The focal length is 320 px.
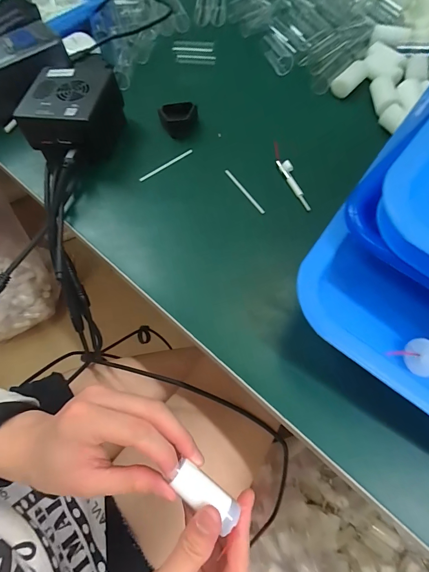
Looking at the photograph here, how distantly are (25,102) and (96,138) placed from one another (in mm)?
67

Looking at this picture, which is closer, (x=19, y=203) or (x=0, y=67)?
(x=0, y=67)

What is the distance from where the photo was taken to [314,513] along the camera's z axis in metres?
0.500

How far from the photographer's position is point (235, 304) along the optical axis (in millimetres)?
449

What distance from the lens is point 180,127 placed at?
0.329 metres

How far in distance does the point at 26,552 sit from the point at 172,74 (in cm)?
52.9

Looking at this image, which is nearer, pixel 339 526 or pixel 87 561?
pixel 87 561

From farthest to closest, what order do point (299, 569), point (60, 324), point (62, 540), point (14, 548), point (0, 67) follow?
1. point (60, 324)
2. point (299, 569)
3. point (0, 67)
4. point (62, 540)
5. point (14, 548)

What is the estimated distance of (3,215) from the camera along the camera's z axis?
85.4 centimetres

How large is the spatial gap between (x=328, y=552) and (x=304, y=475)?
99 millimetres

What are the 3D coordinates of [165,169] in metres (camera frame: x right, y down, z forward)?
(-0.048, -0.113, 0.314)

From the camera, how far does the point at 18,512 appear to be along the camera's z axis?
270mm

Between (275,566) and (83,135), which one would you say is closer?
(83,135)

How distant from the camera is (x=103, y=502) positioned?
313mm

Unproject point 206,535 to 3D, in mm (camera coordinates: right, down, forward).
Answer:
(-5, 150, 194)

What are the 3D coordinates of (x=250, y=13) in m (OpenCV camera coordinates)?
(0.048, -0.361, 0.427)

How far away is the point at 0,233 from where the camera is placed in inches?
34.51

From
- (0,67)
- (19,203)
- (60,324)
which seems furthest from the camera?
(60,324)

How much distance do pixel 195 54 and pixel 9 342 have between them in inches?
39.25

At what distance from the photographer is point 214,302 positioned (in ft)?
1.473

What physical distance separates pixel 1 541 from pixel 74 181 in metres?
0.303

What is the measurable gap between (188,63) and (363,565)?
2.299 feet

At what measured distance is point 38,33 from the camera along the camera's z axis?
0.350 m
